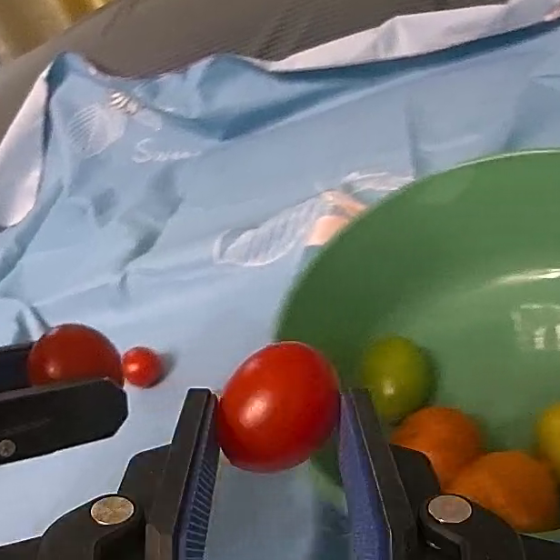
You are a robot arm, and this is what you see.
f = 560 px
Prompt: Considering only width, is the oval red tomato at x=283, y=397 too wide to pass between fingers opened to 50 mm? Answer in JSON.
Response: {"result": false}

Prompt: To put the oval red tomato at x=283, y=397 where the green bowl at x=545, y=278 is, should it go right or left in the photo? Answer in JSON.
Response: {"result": "right"}

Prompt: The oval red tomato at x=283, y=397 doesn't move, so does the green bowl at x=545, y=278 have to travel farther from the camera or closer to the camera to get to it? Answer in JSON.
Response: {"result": "closer"}

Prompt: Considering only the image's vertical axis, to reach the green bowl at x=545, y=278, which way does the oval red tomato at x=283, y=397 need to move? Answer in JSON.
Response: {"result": "up"}

